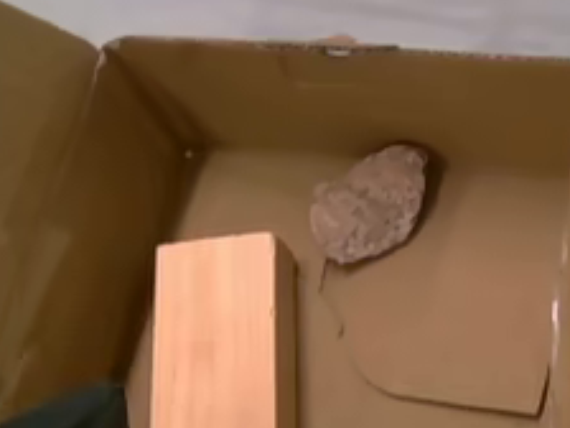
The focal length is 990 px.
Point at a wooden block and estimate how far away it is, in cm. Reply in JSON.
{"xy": [222, 301], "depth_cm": 45.3}
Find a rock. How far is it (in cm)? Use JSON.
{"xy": [365, 212], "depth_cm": 47.9}
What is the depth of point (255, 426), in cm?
43.0
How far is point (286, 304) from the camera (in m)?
0.466
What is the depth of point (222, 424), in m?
0.432
